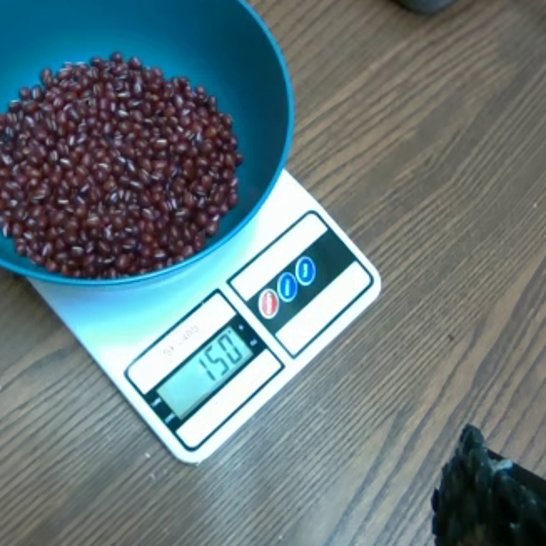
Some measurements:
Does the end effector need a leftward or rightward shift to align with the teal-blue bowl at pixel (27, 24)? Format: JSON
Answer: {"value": "left"}
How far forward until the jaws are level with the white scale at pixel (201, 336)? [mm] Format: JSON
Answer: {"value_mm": 175}
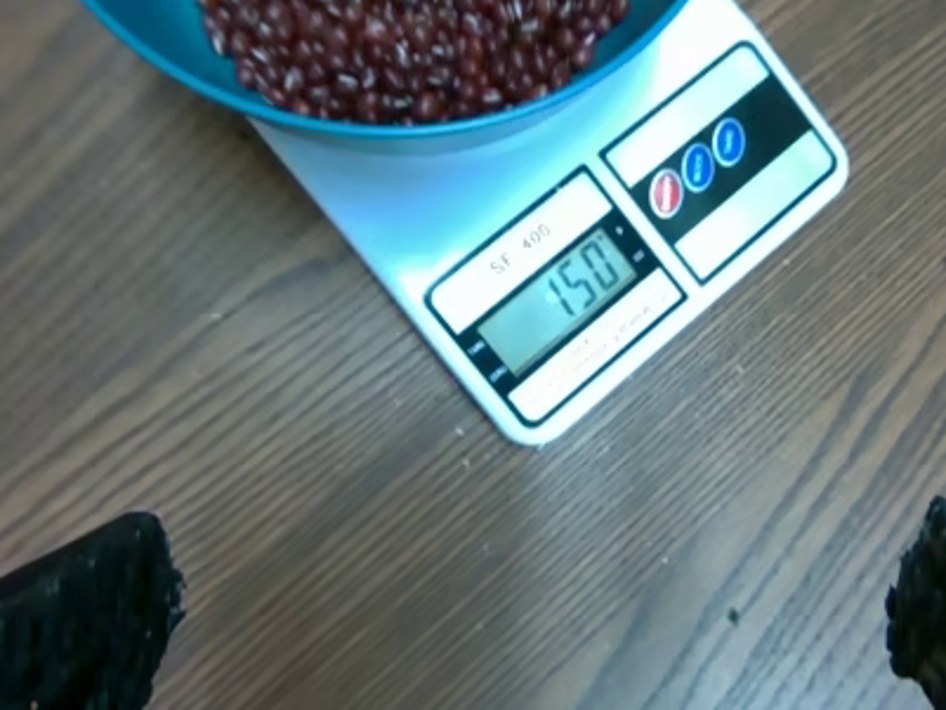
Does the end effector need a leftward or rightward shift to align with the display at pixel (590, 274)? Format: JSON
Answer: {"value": "right"}
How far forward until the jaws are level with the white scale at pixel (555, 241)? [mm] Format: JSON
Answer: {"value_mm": 157}
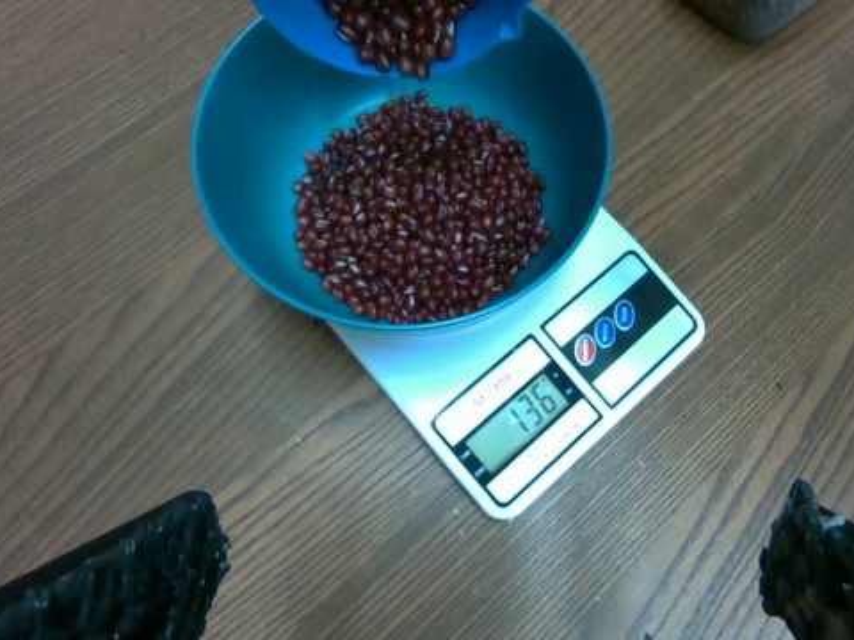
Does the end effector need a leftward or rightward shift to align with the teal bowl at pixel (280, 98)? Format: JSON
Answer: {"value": "left"}
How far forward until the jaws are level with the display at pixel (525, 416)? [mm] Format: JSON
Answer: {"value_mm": 166}
